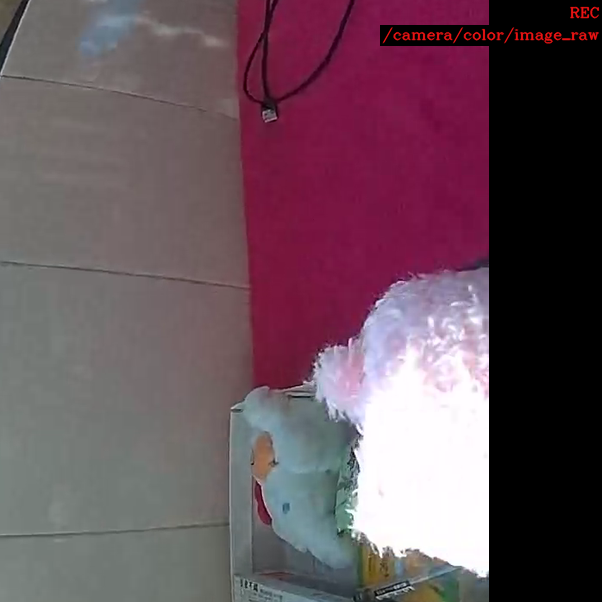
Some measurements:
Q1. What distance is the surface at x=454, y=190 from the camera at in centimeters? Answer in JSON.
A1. {"estimate_cm": 27.0}

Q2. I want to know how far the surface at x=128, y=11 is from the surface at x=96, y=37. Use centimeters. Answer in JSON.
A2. {"estimate_cm": 6.5}

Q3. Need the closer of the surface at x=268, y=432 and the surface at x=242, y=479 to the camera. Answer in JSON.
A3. {"estimate": "surface at x=268, y=432"}

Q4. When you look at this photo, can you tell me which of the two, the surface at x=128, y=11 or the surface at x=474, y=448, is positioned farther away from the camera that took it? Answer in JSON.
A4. {"estimate": "surface at x=128, y=11"}

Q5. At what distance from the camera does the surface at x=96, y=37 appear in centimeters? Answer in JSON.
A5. {"estimate_cm": 49.9}

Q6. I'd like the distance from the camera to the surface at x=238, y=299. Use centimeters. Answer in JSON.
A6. {"estimate_cm": 45.7}

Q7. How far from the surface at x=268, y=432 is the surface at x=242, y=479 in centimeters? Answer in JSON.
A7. {"estimate_cm": 8.4}

